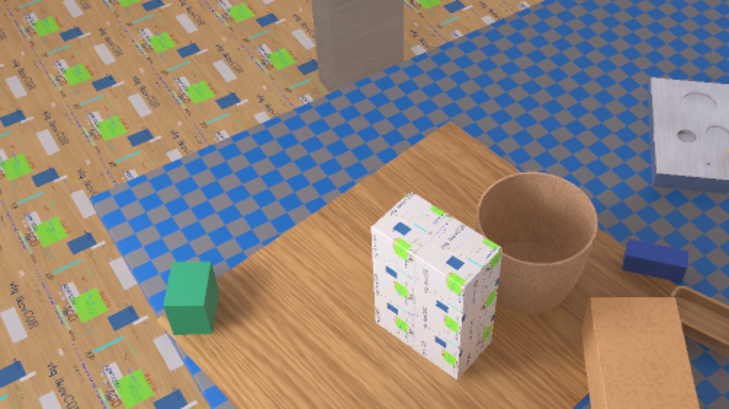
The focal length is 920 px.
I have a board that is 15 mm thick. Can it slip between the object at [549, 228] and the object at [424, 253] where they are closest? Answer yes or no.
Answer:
Yes.
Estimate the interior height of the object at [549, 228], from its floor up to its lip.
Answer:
101 mm.
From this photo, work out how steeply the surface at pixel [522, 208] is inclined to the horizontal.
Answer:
83°.
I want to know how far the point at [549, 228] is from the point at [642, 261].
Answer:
106 mm.
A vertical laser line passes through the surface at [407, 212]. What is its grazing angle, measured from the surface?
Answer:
90°.
